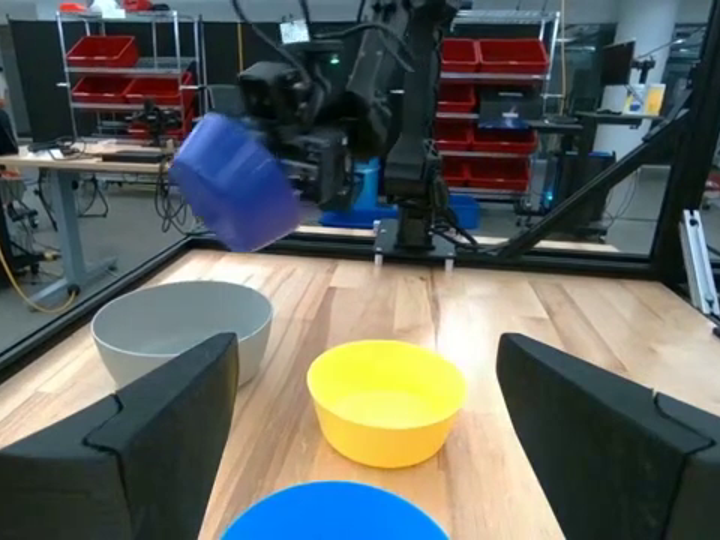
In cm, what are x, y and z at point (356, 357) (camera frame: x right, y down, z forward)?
(-0.4, 7.4, 41.1)

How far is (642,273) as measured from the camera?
73.7 centimetres

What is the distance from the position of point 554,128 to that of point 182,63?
2.729 m

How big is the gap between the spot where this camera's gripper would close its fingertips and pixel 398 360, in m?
0.312

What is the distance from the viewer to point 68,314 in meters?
0.509

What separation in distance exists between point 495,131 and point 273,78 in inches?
147.11

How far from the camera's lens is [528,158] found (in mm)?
3762

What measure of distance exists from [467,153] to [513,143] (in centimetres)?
35.0

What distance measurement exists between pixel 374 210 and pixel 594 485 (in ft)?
7.399

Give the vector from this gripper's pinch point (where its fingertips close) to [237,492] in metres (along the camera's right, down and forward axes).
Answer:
(-0.084, 0.127, 0.204)

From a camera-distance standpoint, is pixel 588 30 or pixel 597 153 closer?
pixel 597 153

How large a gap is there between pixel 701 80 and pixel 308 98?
1.637 ft

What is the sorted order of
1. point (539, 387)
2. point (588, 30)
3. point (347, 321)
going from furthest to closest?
point (588, 30), point (347, 321), point (539, 387)

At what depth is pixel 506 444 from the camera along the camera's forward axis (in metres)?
0.376

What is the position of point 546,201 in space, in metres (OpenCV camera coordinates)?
(1.383, -0.507, 3.715)

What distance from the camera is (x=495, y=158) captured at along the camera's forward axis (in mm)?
3898

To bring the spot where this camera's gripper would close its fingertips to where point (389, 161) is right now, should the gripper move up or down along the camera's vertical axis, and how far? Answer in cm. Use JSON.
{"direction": "up", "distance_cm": 17.7}

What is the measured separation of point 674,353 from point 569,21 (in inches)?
170.40

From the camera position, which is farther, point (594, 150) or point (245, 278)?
point (594, 150)

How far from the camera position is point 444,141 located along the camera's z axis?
3.971 meters

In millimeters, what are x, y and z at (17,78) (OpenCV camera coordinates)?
(-2917, -1628, 3920)

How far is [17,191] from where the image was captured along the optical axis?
9.072ft

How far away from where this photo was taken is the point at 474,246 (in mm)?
771

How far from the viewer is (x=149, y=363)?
0.359m

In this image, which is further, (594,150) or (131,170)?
(594,150)

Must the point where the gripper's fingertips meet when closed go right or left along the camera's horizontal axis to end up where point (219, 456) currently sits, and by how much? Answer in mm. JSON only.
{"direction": "left", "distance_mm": 30}

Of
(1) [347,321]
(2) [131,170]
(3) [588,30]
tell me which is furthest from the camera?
(3) [588,30]
